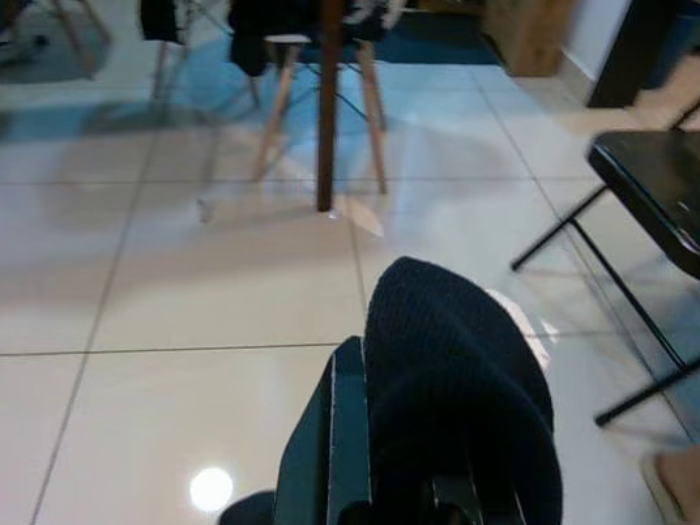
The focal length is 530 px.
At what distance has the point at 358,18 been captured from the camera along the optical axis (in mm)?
1097

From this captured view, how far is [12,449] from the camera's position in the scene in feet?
2.986

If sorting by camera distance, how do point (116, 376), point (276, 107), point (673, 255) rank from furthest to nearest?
point (276, 107), point (116, 376), point (673, 255)

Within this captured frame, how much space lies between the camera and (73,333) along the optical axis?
3.525 feet

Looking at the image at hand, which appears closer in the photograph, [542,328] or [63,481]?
[63,481]

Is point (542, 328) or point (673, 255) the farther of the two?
point (542, 328)

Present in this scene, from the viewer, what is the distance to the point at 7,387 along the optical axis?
3.241 ft

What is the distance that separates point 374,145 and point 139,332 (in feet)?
2.328

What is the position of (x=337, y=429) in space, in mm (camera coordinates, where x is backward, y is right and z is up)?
(-76, -2, -23)

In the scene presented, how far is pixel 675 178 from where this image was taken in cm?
85.8

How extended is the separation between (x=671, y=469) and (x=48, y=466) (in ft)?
3.350

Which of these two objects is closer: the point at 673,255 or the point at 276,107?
the point at 673,255

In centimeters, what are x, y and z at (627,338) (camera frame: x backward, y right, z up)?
(-111.9, 57.3, -15.8)

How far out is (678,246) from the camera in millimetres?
779

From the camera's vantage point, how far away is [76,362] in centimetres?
102.9

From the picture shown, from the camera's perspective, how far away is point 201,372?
1.021 metres

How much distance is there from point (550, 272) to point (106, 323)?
3.194 ft

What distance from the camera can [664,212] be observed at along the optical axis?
80.6 cm

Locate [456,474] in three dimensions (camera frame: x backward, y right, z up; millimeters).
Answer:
(-70, 14, -27)

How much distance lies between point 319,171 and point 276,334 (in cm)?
41.2

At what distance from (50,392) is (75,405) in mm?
58

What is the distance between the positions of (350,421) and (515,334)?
41 mm

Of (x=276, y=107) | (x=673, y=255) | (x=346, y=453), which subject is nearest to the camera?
(x=346, y=453)
